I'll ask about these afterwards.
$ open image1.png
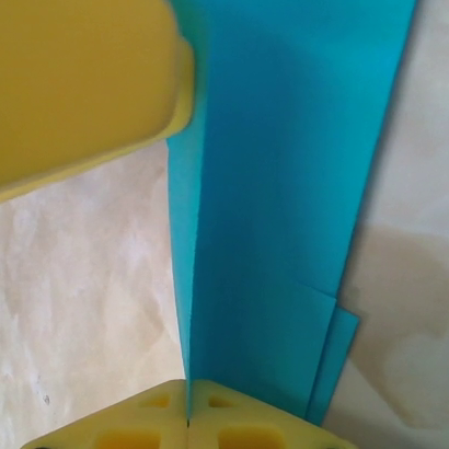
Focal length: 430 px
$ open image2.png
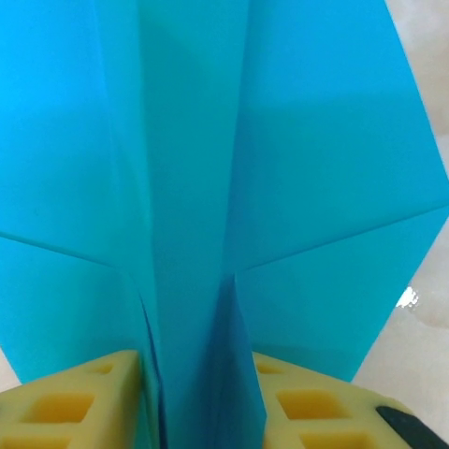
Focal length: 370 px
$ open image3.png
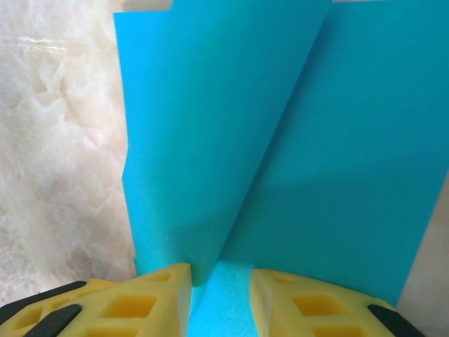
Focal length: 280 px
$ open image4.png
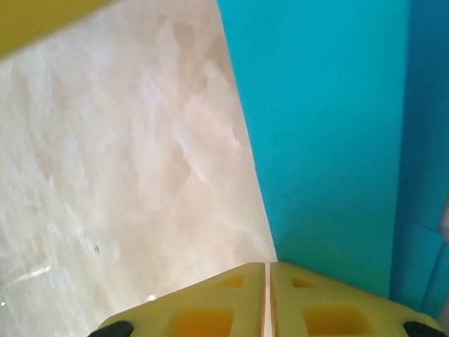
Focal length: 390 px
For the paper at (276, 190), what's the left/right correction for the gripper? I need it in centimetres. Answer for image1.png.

right: 1.7

